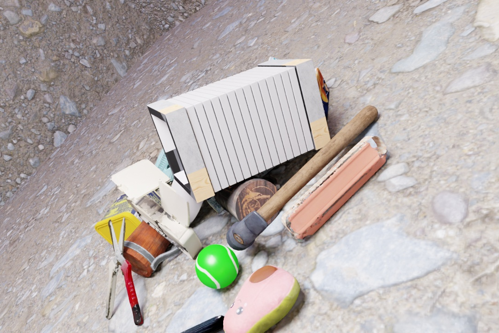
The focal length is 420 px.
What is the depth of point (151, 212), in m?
0.676
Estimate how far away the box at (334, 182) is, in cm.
60.8
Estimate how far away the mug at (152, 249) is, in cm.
81.3
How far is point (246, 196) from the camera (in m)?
0.682
